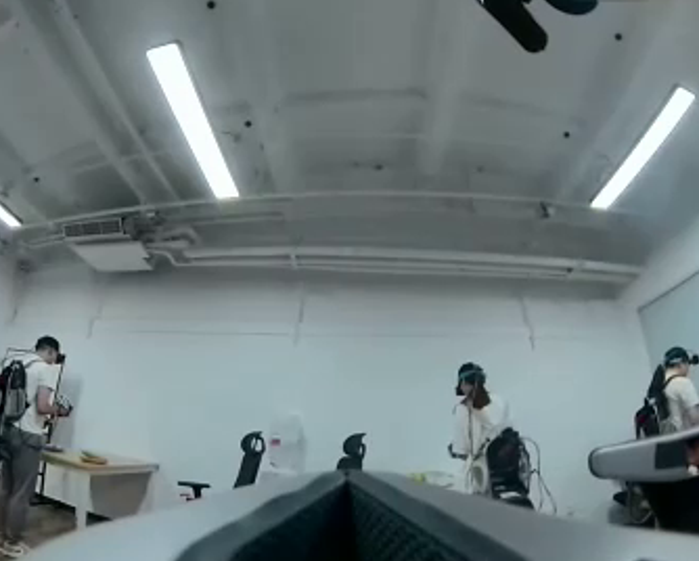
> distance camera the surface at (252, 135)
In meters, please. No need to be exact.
Close to 2.7 m.
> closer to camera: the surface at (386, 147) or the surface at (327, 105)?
The surface at (327, 105), by the look of it.
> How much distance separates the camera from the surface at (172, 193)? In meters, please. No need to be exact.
Depth: 2.9 m.
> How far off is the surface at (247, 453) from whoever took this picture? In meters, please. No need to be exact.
Its depth is about 1.9 m.
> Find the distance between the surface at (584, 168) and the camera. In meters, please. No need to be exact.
I'd say 2.8 m.
